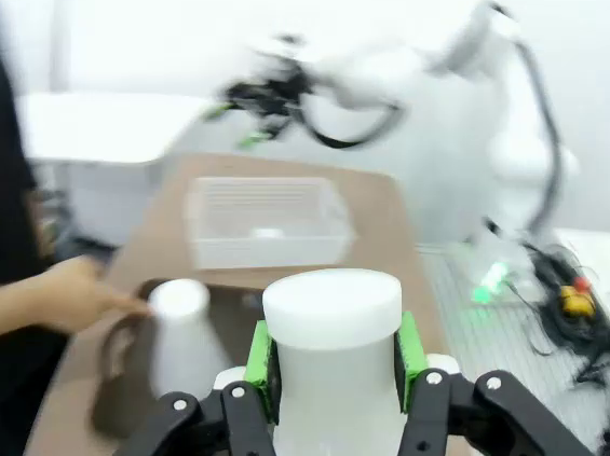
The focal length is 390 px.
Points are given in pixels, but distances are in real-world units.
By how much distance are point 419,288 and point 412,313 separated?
0.230 feet

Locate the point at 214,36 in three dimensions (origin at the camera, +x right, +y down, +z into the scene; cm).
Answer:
(-35.4, -73.9, 135.9)

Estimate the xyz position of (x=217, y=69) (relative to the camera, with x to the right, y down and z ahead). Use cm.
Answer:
(-35.0, -62.8, 144.1)

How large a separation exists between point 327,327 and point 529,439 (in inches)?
2.64

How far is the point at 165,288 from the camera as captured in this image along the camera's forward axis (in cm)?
39.9

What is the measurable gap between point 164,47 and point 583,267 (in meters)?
1.70

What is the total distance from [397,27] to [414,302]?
1083 millimetres

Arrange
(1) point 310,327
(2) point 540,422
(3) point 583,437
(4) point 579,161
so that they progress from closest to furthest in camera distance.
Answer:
1. (2) point 540,422
2. (1) point 310,327
3. (3) point 583,437
4. (4) point 579,161

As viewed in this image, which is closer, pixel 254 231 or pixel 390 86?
pixel 390 86

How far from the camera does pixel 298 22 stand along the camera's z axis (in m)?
1.31

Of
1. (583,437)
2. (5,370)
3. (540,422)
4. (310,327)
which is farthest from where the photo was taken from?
(583,437)

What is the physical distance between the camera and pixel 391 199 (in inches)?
37.53

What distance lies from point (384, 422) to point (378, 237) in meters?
0.71

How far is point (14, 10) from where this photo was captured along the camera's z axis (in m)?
1.27

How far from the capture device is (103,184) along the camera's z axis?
177.2 cm

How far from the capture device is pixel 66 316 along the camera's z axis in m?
0.38

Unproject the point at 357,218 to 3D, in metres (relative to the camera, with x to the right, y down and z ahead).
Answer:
(0.118, -0.022, 0.871)

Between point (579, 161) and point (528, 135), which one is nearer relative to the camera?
point (528, 135)

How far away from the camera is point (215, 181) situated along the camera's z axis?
0.78m

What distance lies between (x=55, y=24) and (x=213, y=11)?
77.3 centimetres

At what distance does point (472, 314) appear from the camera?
0.87 meters

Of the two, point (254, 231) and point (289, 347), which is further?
point (254, 231)

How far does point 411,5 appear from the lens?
1236mm
